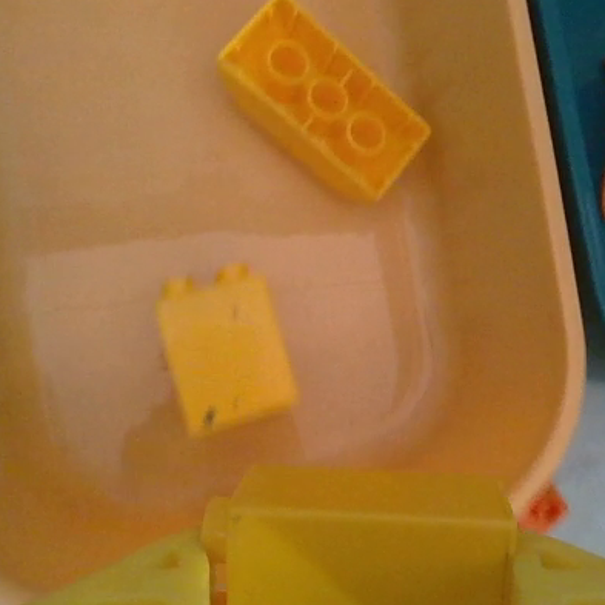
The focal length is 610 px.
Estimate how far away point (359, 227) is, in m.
0.210
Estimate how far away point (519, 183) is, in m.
0.168
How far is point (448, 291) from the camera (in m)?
0.208
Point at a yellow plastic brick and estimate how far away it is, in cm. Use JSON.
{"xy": [291, 76], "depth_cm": 18.4}
